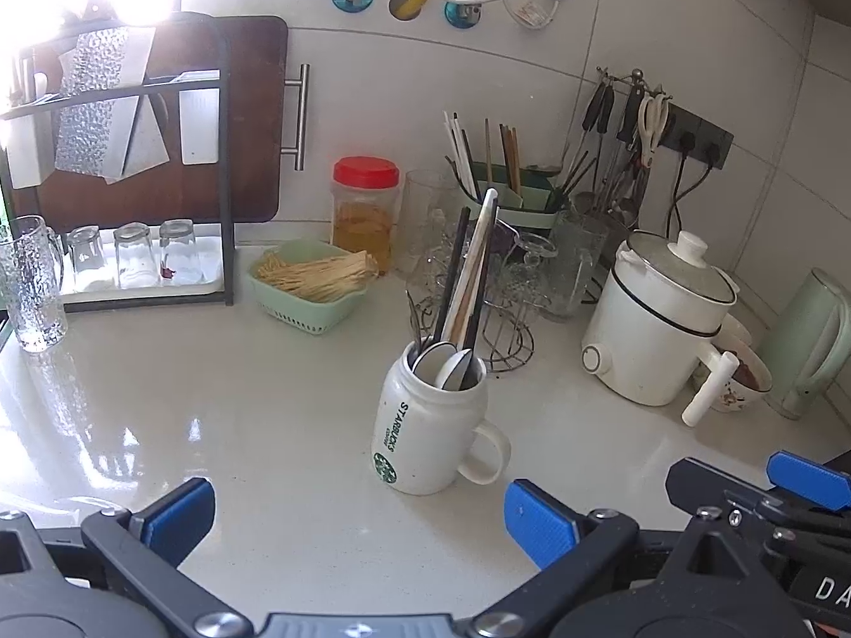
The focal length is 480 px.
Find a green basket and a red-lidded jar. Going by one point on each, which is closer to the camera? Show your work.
Green basket: at (308, 287), depth ≈ 56.5 cm
Red-lidded jar: at (365, 208), depth ≈ 62.9 cm
Compare the depths: 56.5 < 62.9
Closer to the camera: green basket
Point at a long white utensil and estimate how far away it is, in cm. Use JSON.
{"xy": [473, 280], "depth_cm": 37.8}
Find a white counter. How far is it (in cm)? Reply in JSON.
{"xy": [236, 420], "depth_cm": 47.1}
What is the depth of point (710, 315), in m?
0.447
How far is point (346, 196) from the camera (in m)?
0.626
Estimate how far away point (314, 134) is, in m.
0.633
